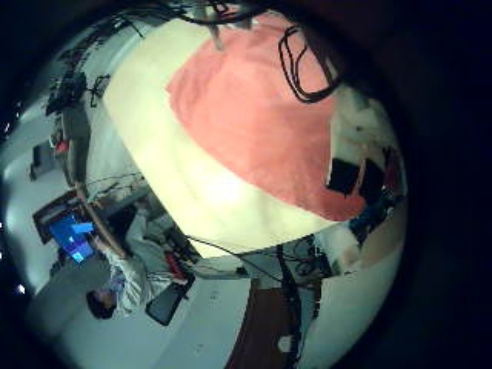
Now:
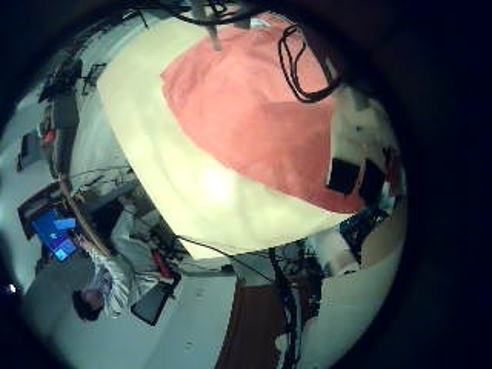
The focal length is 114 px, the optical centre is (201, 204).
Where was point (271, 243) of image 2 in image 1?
[277, 242]
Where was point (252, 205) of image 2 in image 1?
[256, 204]
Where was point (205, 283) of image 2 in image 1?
[219, 285]
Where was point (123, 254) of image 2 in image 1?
[137, 254]
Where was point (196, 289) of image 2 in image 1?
[209, 291]
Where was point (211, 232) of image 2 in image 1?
[219, 232]
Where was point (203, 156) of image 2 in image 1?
[206, 160]
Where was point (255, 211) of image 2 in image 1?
[260, 210]
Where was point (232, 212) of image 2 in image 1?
[238, 212]
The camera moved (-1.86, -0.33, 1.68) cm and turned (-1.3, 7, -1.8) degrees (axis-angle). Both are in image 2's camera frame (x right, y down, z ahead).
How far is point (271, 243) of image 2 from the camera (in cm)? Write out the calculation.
Same point in image 1: (277, 242)
Lens distortion: too large to triangulate
Depth ≈ 26.4 cm
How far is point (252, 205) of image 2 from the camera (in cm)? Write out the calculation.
Same point in image 1: (256, 204)
Lens distortion: small
With the camera's turn undone = (256, 204) rotated by (1.3, -7, 1.8) degrees = (240, 203)
Parallax in x = 240 - 252 = -12 px
Pixels from centre = 240 - 201 = 39 px
Depth = (focal length * move right - pixels from centre * move ahead) / parallax = (114 * (-1.86) - 39 * 1.68) / (-12) = (-212.04 - 65.52) / (-12) = -277.56 / (-12) = 23.1 cm
